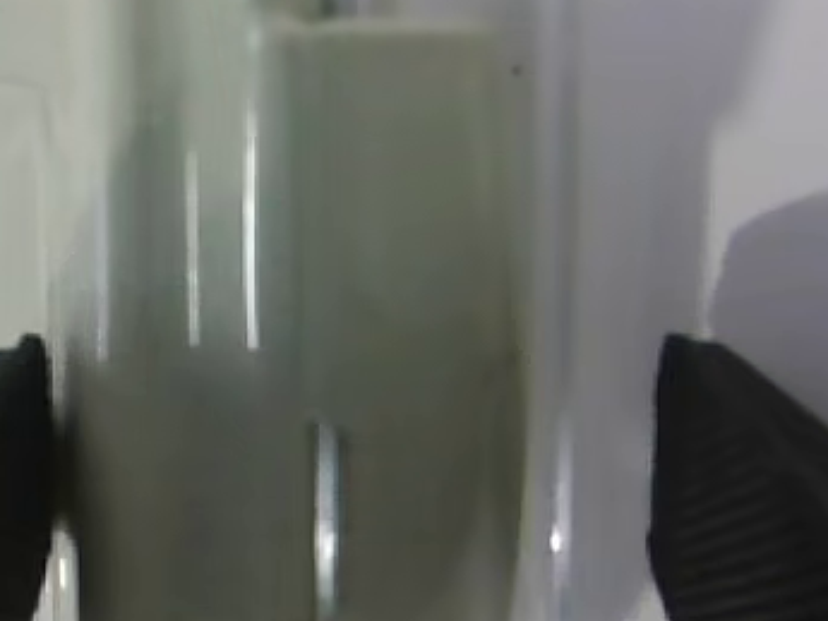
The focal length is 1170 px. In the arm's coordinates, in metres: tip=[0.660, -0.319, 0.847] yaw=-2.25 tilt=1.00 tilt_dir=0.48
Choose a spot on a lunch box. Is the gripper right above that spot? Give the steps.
Lunch box: pixel (279, 356)
Where the gripper would land: (346, 416)
Offset right in the picture ≈ 0.015 m (measured parallel to the ground, though from here the point appears left of the landing spot)
Offset up in the picture ≈ 0.012 m
Picture right, in the arm's axes = (cos(yaw), sin(yaw)) = (cos(-2.25), sin(-2.25)) = (-0.628, -0.778)
Picture up, in the arm's axes = (-sin(yaw), cos(yaw)) = (0.778, -0.628)
Move = offset right × picture right + offset up × picture up = 0.015 × (-0.628, -0.778) + 0.012 × (0.778, -0.628) = (0.000, -0.019) m
Target = tip + move = (0.660, -0.319) + (0.000, -0.019) = (0.660, -0.338) m
Distance to move = √(0.000² + (-0.019)²) = 0.019 m
Lined up (within 0.02 m)? 0.019 < 0.02, so yes
